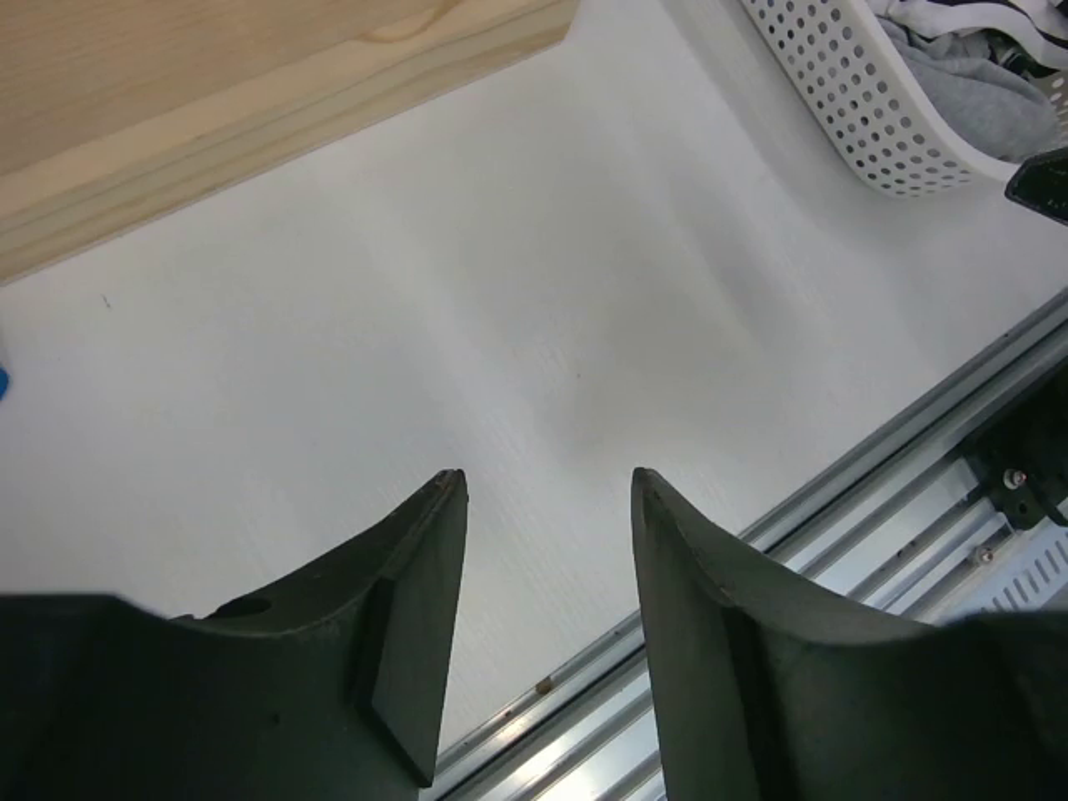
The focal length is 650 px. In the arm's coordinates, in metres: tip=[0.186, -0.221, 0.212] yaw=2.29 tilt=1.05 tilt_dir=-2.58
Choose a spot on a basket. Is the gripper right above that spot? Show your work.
Basket: at (831, 49)
Spot straight below the gripper: (453, 496)
Offset right in the picture: about 0.203 m
Offset up in the picture: about 0.252 m
Picture right, in the arm's axes = (cos(yaw), sin(yaw)) = (cos(2.29), sin(2.29)) = (-0.659, 0.752)
Picture up, in the arm's axes = (-sin(yaw), cos(yaw)) = (-0.752, -0.659)
Move = offset right * picture right + offset up * picture up = 0.203 * (-0.659, 0.752) + 0.252 * (-0.752, -0.659) = (-0.323, -0.013) m
Target = tip + move = (0.186, -0.221) + (-0.323, -0.013) = (-0.137, -0.234) m
Distance to move = sqrt((-0.323)^2 + (-0.013)^2) = 0.323 m
Lined up (within 0.02 m)? 0.323 >= 0.02, so no
